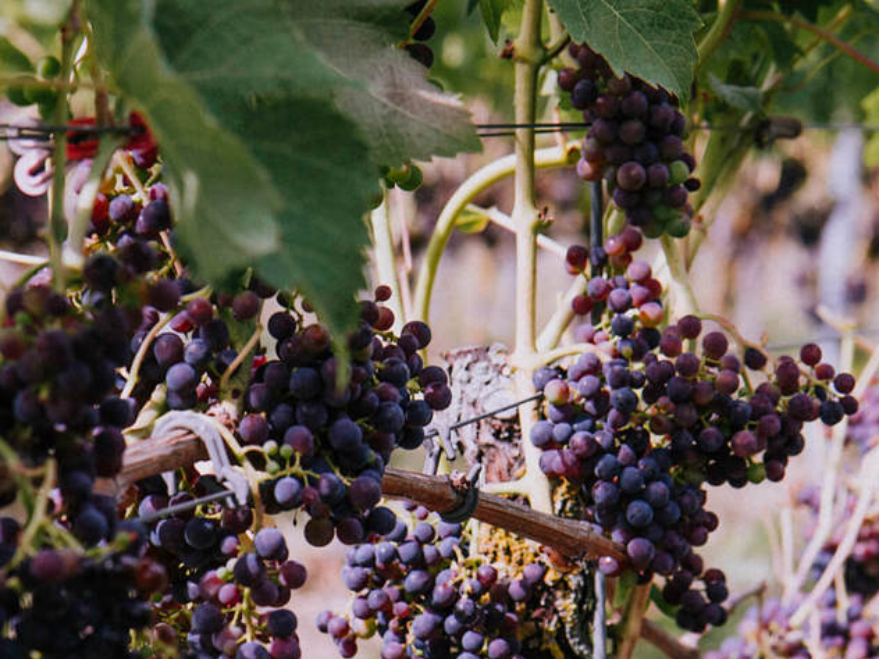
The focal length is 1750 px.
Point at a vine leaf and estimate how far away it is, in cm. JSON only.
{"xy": [231, 109], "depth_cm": 64.7}
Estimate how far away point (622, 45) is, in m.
0.852
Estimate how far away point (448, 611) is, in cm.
89.5
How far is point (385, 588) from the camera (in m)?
0.904
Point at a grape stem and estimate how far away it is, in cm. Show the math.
Pixel: (392, 487)
Opposite edges: (125, 453), (622, 549)
Span in the image = √((622 - 125)² + (549 - 453)²) = 506 px
Physical span ≈ 24.2 cm
Distance from the camera = focal length × physical span / span in the image = 1750 × 24.2 / 506 = 83.7 cm
